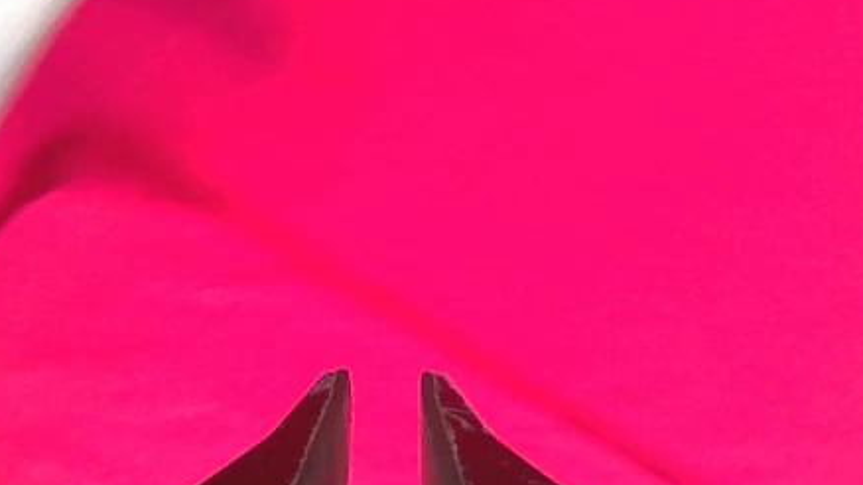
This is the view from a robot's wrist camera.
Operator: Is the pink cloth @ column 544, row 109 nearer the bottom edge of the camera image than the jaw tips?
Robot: no
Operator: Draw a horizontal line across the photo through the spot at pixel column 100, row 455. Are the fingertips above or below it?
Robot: above
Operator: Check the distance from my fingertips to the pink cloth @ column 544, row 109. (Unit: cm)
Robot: 9.3
